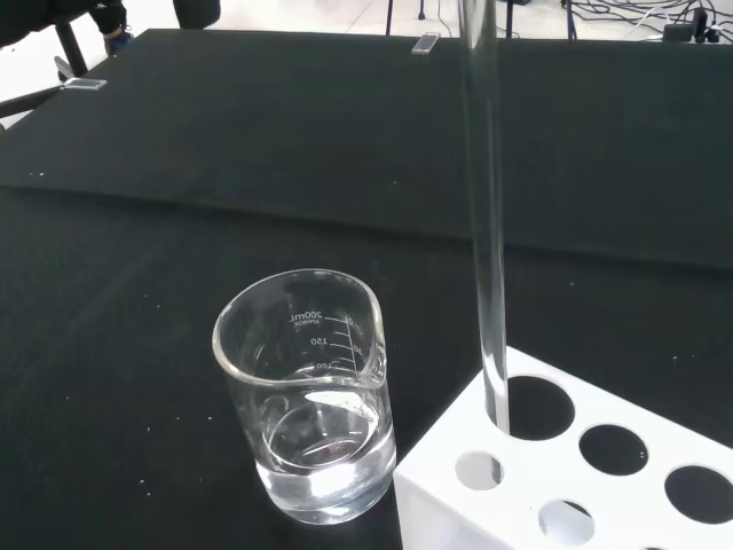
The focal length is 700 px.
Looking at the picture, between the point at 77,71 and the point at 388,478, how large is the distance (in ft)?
7.398

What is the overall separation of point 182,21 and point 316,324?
2.346m

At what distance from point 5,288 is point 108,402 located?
14.7 cm

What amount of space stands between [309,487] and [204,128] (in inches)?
16.16

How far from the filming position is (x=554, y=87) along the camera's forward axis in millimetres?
614

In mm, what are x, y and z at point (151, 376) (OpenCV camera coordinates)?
(-122, 57, 395)

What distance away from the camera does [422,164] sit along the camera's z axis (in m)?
0.539

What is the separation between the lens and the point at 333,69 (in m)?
0.691

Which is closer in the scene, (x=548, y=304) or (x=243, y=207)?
(x=548, y=304)

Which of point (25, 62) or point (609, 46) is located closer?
point (609, 46)

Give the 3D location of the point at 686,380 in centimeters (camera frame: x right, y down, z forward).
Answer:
(16.0, 5.3, 35.7)

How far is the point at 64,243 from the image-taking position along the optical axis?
50.4 cm

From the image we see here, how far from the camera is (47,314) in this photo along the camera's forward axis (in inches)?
17.53

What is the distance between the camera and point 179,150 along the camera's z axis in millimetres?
593

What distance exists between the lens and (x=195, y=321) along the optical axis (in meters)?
0.427

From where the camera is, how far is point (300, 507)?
0.306 metres

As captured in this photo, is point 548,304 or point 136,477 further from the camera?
point 548,304
